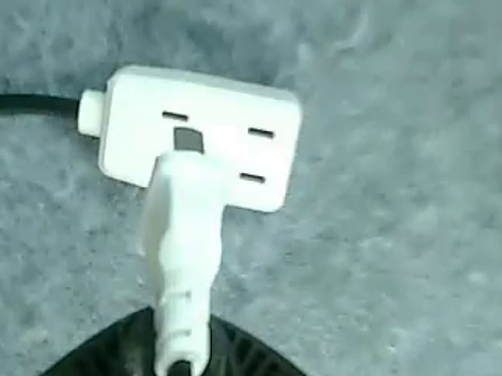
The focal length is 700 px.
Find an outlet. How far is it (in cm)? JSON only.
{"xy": [250, 130], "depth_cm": 17.7}
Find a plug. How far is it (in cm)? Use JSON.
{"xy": [183, 217], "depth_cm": 11.5}
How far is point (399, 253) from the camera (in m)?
0.209
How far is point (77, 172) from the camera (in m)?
0.198
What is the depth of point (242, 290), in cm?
21.2
